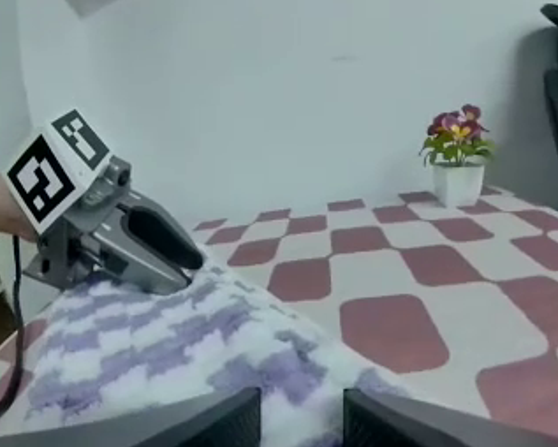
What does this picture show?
It shows a grey gripper at the left on a purple and white checked cloth, with a small pot of flowers farther back on a red-brown and white checkered surface.
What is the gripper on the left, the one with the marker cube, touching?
A fluffy purple and white cloth
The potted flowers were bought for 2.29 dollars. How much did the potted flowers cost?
2.29 dollars
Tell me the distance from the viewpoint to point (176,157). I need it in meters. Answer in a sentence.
The image puts point (176,157) at a depth of 0.598 metres.
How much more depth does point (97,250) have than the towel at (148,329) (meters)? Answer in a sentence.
In this image, point (97,250) is behind the towel at (148,329) by roughly 0.051 metres.
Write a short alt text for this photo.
A gripper with black-and-white markers reaches onto a fluffy purple and white cloth on a checkered table.
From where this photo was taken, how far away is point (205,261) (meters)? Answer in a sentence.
Measured from the camera, point (205,261) is 0.307 metres away.
